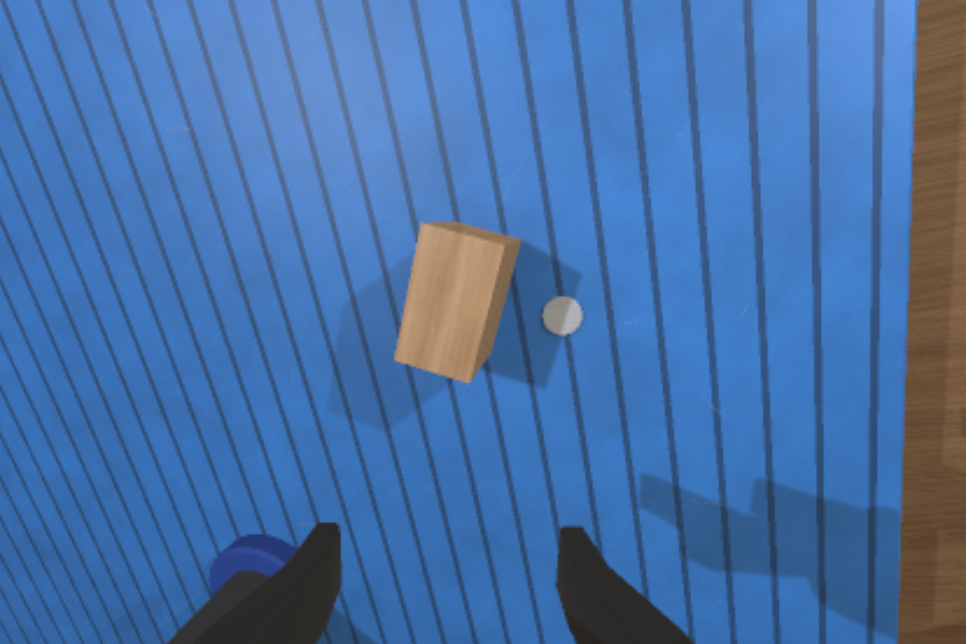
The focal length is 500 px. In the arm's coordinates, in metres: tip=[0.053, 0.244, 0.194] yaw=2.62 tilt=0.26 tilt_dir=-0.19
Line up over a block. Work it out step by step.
Block: pixel (456, 297)
Going straight down, the gripper lands at: (523, 373)
Gap right in the image: about -0.029 m
Gap up in the image: about 0.054 m
Image right, in the arm's axes = (cos(yaw), sin(yaw)) = (cos(2.62), sin(2.62)) = (-0.867, 0.498)
Image up, in the arm's axes = (-sin(yaw), cos(yaw)) = (-0.498, -0.867)
Move = gap right * image right + gap up * image up = -0.029 * (-0.867, 0.498) + 0.054 * (-0.498, -0.867) = (-0.002, -0.061) m
Target = tip + move = (0.053, 0.244) + (-0.002, -0.061) = (0.051, 0.183) m
Distance to move = sqrt((-0.002)^2 + (-0.061)^2) = 0.061 m
Already lined up (within 0.02 m)? 0.061 >= 0.02, so no
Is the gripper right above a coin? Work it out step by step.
Coin: pixel (563, 316)
Going straight down, the gripper lands at: (523, 373)
Gap right in the image: about 0.021 m
Gap up in the image: about 0.038 m
Image right, in the arm's axes = (cos(yaw), sin(yaw)) = (cos(2.62), sin(2.62)) = (-0.867, 0.498)
Image up, in the arm's axes = (-sin(yaw), cos(yaw)) = (-0.498, -0.867)
Move = gap right * image right + gap up * image up = 0.021 * (-0.867, 0.498) + 0.038 * (-0.498, -0.867) = (-0.037, -0.022) m
Target = tip + move = (0.053, 0.244) + (-0.037, -0.022) = (0.016, 0.222) m
Distance to move = sqrt((-0.037)^2 + (-0.022)^2) = 0.043 m
Lined up (within 0.02 m)? 0.043 >= 0.02, so no
